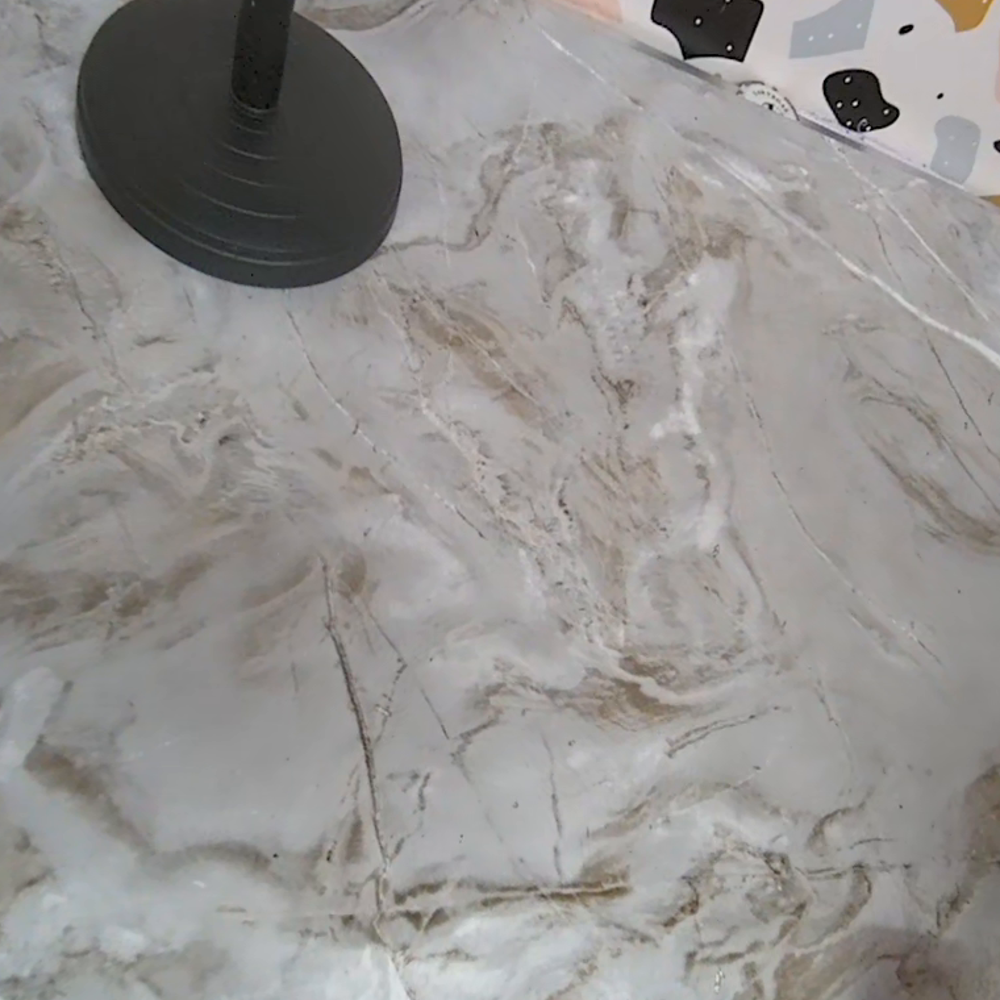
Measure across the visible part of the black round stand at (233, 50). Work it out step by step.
Physical span ≈ 9.4 cm
Endpoints: (78, 77), (329, 35)
Span in the image = sqrt((329 - 78)^2 + (77 - 35)^2) = 254 px
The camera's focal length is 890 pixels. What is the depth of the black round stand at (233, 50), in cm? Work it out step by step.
Distance = focal length * physical span / span in the image = 890 * 9.4 / 254 = 32.9 cm
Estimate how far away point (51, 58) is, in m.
0.313
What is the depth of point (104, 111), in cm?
29.8
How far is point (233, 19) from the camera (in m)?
0.324
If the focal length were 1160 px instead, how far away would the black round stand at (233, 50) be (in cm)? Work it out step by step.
Distance = focal length * physical span / span in the image = 1160 * 9.4 / 254 = 42.9 cm
